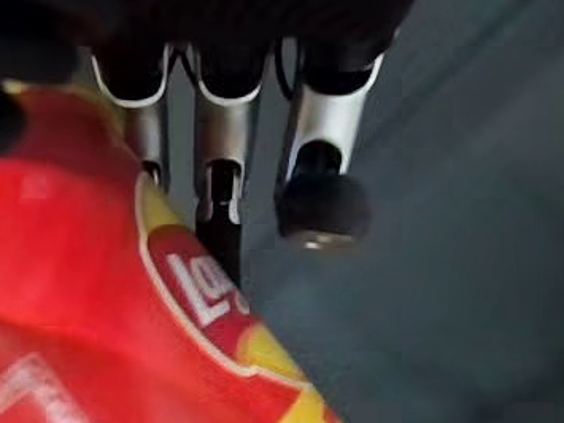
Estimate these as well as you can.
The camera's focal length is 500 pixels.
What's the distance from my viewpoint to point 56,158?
88 millimeters or so.
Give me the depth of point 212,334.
84 millimeters or so.
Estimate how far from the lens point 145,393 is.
Its depth is about 72 millimeters.
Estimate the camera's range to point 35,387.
Around 69 millimeters.
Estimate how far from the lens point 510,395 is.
I'd say 414 millimeters.
